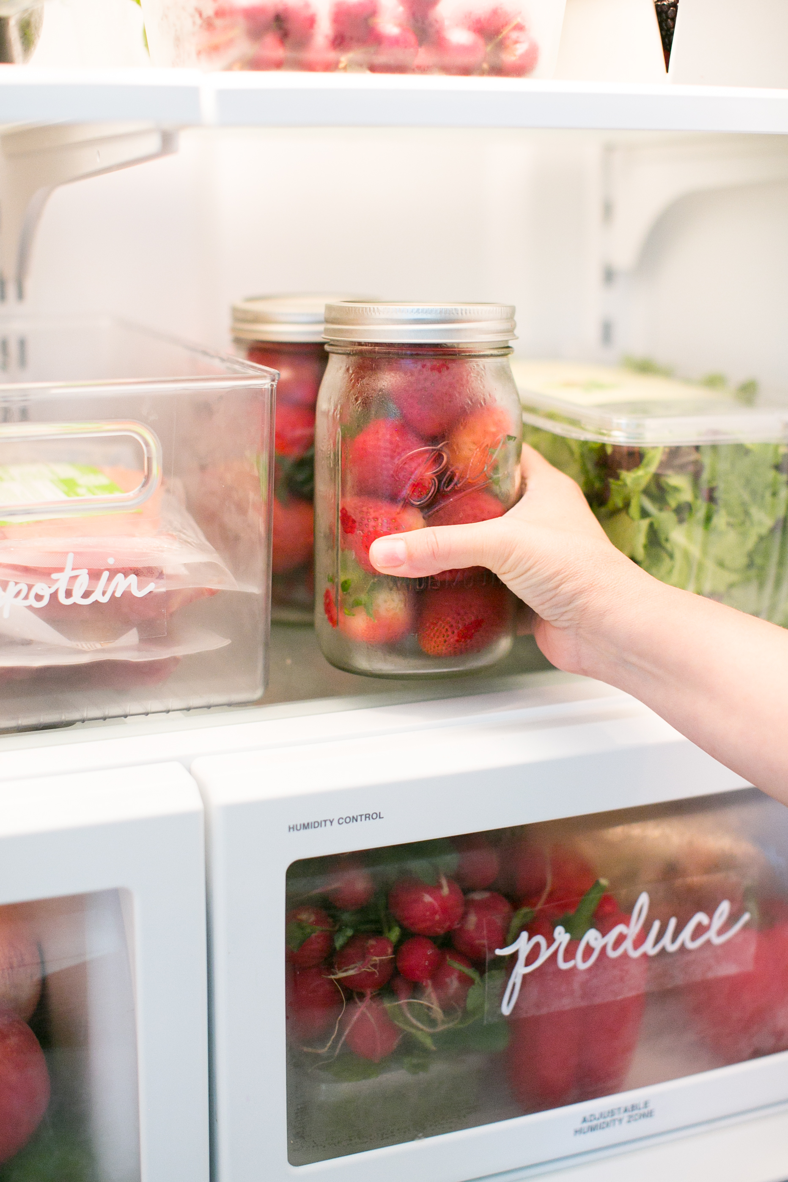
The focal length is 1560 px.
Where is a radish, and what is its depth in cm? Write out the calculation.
Location: (426, 906)
Endpoints: (388, 901), (464, 909)
Size in the image = sqrt((464 - 388)^2 + (909 - 901)^2) = 76 px
Real size: about 3.5 cm
Distance = focal length * real size / size in the image = 1560 * 3.5 / 76 = 71.8 cm
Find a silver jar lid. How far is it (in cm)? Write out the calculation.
Location: (418, 324)
Endpoints: (325, 321), (512, 324)
Size in the image = sqrt((512 - 325)^2 + (324 - 321)^2) = 187 px
Real size: about 8.6 cm
Distance = focal length * real size / size in the image = 1560 * 8.6 / 187 = 71.7 cm
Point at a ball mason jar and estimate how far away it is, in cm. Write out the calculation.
Location: (407, 479)
Endpoints: (404, 674), (421, 305)
Size in the image = sqrt((421 - 404)^2 + (674 - 305)^2) = 369 px
Real size: about 17.4 cm
Distance = focal length * real size / size in the image = 1560 * 17.4 / 369 = 73.6 cm
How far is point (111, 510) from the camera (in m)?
0.724
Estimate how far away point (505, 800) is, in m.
0.707
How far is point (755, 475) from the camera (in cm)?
82.3
